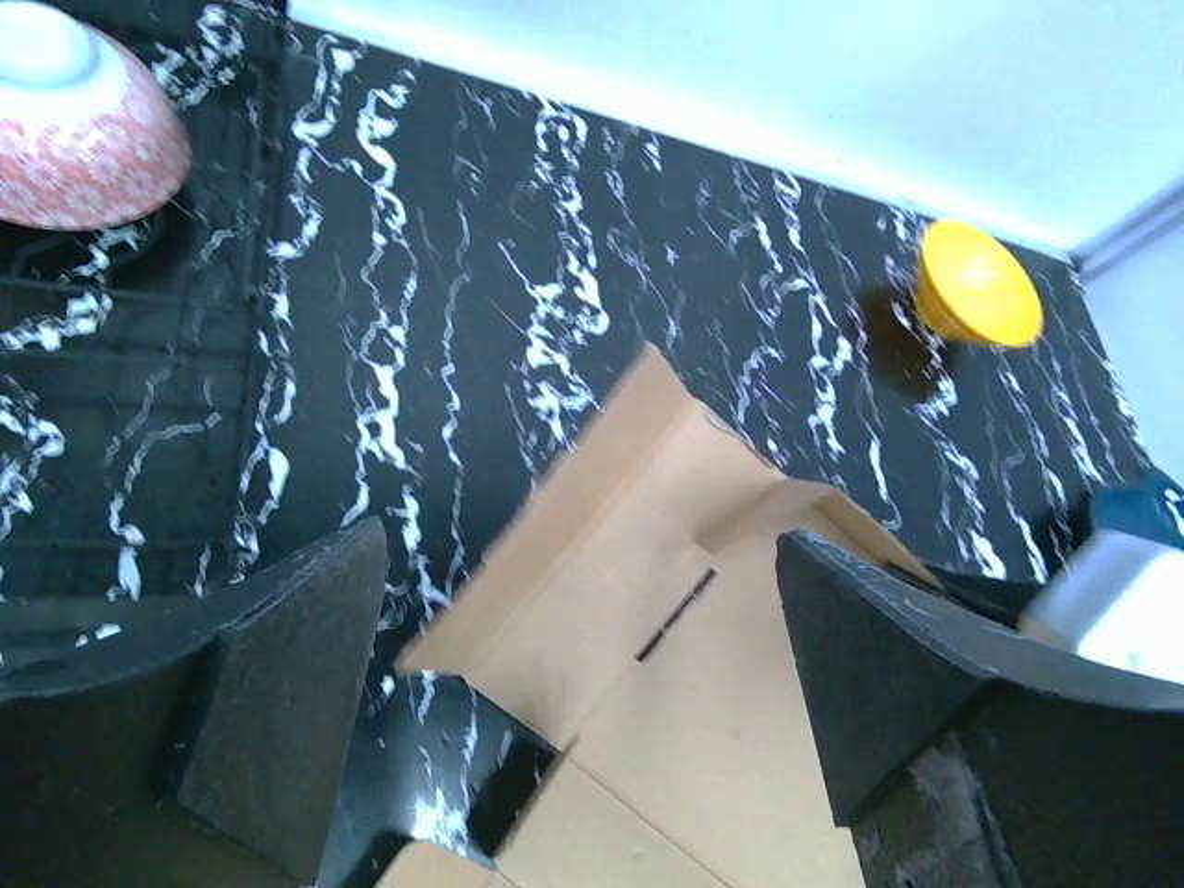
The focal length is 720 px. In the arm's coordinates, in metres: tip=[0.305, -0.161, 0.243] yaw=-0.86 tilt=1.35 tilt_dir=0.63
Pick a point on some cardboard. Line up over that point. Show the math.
Cardboard: at (685, 781)
Going straight down, the gripper lands at: (404, 697)
Gap right in the picture ~ 0.139 m
Gap up in the picture ~ -0.034 m
Picture right, in the arm's axes = (cos(yaw), sin(yaw)) = (cos(-0.86), sin(-0.86)) = (0.652, -0.758)
Picture up, in the arm's axes = (-sin(yaw), cos(yaw)) = (0.758, 0.652)
Move = gap right * picture right + gap up * picture up = 0.139 * (0.652, -0.758) + (-0.034) * (0.758, 0.652) = (0.065, -0.128) m
Goal = tip + move = (0.305, -0.161) + (0.065, -0.128) = (0.370, -0.289) m
Distance to move = sqrt(0.065**2 + (-0.128)**2) = 0.144 m
Lined up before moving (within 0.02 m)? 0.144 >= 0.02, so no
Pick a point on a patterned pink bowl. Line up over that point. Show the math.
Patterned pink bowl: at (97, 156)
Going straight down, the gripper lands at: (404, 697)
Gap right in the picture ~ -0.182 m
Gap up in the picture ~ 0.223 m
Picture right, in the arm's axes = (cos(yaw), sin(yaw)) = (cos(-0.86), sin(-0.86)) = (0.652, -0.758)
Picture up, in the arm's axes = (-sin(yaw), cos(yaw)) = (0.758, 0.652)
Move = gap right * picture right + gap up * picture up = -0.182 * (0.652, -0.758) + 0.223 * (0.758, 0.652) = (0.050, 0.283) m
Goal = tip + move = (0.305, -0.161) + (0.050, 0.283) = (0.355, 0.122) m
Distance to move = sqrt(0.050**2 + 0.283**2) = 0.287 m
Lined up before moving (within 0.02 m)? 0.287 >= 0.02, so no
